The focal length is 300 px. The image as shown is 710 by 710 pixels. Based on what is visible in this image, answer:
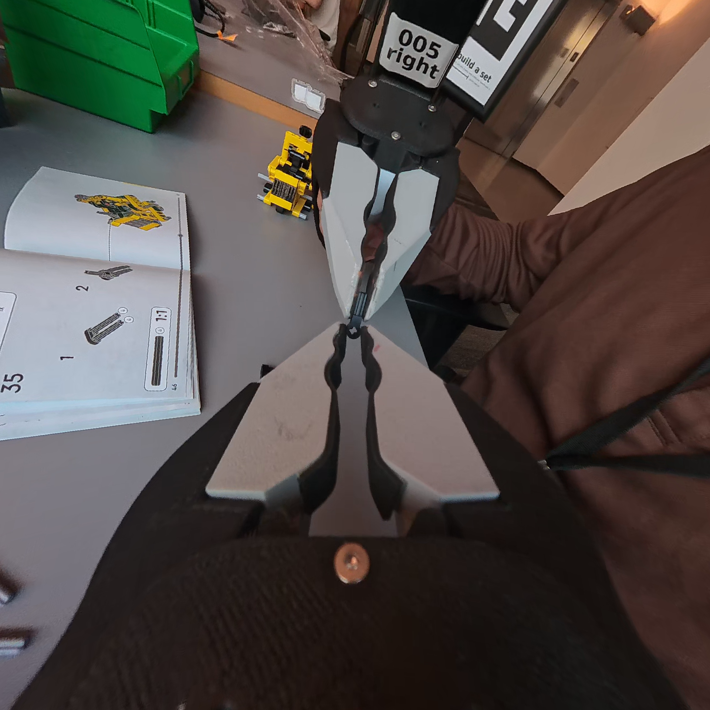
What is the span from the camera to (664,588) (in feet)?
0.546

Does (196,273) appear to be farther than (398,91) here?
Yes

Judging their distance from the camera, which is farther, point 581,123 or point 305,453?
point 581,123

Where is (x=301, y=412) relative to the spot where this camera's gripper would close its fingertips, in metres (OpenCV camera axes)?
(-0.015, 0.031, -0.068)

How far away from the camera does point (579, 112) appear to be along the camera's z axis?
439.0cm

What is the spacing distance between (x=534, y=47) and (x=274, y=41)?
1.963ft

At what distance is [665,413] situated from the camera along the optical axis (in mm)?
193

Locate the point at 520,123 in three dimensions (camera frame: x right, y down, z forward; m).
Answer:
(2.653, -3.714, 4.775)

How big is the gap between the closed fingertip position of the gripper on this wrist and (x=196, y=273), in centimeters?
16.1

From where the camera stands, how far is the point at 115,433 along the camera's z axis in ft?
0.501

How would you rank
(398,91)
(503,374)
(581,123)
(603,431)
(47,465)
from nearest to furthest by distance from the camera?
1. (47,465)
2. (398,91)
3. (603,431)
4. (503,374)
5. (581,123)

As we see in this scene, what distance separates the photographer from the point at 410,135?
180 millimetres

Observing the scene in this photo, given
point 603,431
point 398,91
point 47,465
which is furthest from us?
point 603,431

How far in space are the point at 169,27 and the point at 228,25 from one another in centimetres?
39.9

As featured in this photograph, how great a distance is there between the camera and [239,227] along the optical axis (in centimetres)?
29.3

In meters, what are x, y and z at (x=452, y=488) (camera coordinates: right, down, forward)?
(0.021, 0.029, 0.065)

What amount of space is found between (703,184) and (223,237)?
1.332ft

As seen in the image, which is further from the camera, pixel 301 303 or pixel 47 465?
pixel 301 303

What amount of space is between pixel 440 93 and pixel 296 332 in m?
0.750

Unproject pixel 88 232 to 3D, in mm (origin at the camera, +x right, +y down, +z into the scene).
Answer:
(-185, -85, 207)

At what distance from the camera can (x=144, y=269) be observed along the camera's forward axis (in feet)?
0.655

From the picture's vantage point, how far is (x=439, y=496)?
0.064 metres

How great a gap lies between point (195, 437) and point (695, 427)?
0.270 m

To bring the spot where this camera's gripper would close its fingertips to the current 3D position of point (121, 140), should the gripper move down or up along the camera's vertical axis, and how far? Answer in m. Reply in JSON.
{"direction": "up", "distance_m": 0.207}

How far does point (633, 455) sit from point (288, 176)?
14.73 inches

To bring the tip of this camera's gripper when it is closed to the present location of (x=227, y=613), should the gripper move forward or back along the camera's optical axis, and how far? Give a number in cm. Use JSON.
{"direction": "back", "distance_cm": 10.8}

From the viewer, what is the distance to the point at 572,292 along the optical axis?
0.924ft
